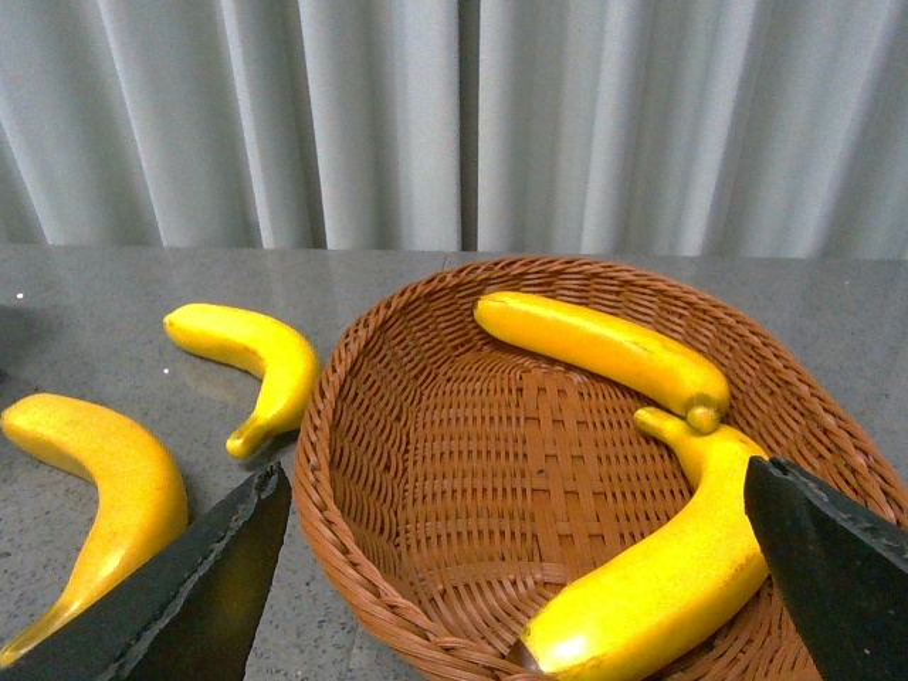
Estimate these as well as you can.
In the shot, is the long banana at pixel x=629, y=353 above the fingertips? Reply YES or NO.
YES
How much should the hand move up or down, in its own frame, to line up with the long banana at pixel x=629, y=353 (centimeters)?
11.2 down
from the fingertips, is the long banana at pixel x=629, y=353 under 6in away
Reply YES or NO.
NO
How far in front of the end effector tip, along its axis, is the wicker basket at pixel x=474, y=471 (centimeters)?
16.4
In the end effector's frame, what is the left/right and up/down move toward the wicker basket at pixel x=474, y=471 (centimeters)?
0.3 to the right, then 15.0 down
